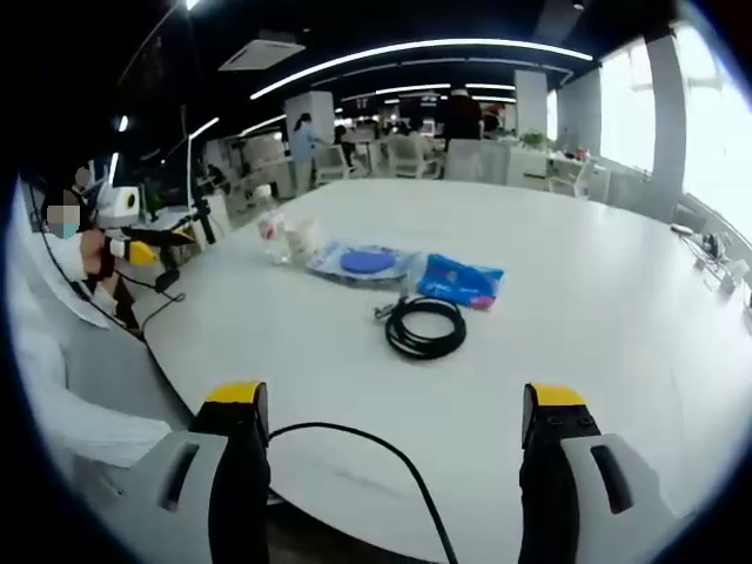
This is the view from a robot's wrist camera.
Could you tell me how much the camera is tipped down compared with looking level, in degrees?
34°
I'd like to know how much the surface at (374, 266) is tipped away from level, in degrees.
1°
